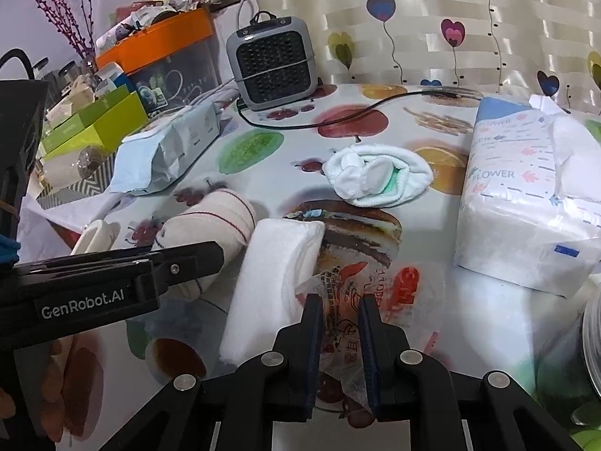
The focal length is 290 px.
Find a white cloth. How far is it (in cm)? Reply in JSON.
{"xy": [376, 174], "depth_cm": 18.2}
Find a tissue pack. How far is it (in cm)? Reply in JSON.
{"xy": [536, 215], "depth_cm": 11.1}
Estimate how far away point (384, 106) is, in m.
0.341
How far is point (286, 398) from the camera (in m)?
0.066
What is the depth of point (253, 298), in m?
0.148
